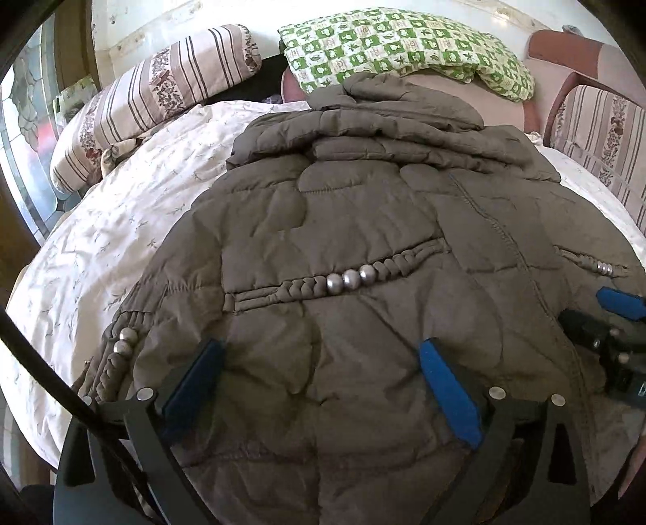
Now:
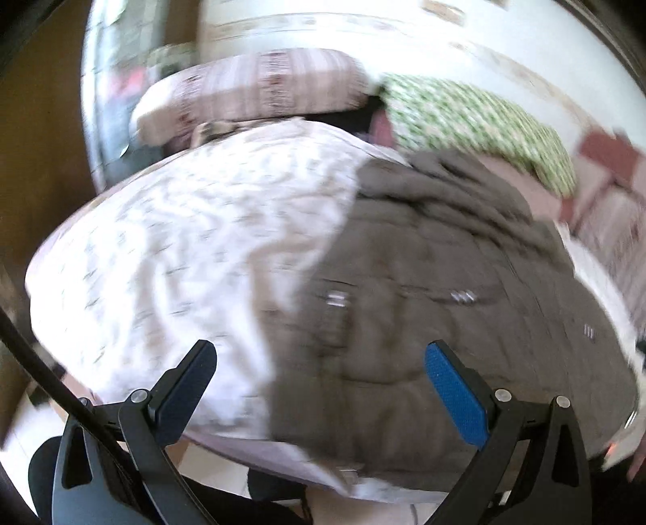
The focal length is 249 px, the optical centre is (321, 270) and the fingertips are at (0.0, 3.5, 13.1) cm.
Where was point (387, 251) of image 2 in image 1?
[225, 235]
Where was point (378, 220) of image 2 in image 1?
[227, 191]
